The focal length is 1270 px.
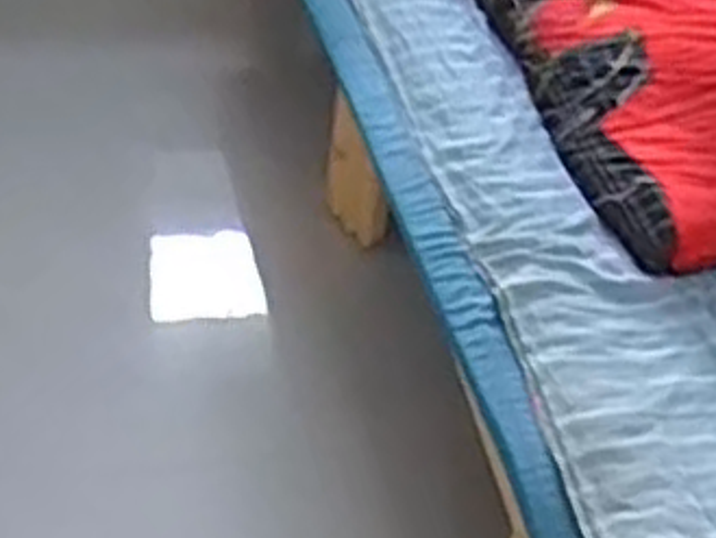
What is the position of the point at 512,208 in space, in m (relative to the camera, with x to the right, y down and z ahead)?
(0.199, -0.078, 1.622)

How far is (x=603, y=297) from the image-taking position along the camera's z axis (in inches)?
59.34

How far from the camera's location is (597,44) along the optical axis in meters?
1.796

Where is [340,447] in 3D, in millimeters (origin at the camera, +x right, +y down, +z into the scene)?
(-28, 294, 2096)

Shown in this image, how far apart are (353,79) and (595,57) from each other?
347 mm

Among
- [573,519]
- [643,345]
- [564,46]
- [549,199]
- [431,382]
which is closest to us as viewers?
[573,519]

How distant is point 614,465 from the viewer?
1.309m

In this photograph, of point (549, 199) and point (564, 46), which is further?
point (564, 46)

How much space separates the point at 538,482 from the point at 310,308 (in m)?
1.208

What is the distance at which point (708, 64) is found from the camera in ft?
5.721

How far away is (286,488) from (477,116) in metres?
0.688

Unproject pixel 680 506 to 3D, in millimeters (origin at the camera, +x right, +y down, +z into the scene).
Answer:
(327, 241, 1271)

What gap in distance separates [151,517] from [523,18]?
95.8 centimetres

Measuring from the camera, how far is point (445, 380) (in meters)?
1.987

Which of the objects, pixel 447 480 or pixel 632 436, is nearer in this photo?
pixel 632 436

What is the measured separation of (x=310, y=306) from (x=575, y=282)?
1.027m

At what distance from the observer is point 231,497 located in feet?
6.641

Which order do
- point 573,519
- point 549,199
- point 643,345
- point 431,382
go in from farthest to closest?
point 431,382 > point 549,199 > point 643,345 > point 573,519

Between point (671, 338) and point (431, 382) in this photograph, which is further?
point (431, 382)

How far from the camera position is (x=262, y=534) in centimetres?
203.3

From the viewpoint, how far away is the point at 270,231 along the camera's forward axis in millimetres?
2805

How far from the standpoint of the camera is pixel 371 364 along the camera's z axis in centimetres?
213.6

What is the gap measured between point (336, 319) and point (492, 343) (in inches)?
36.14
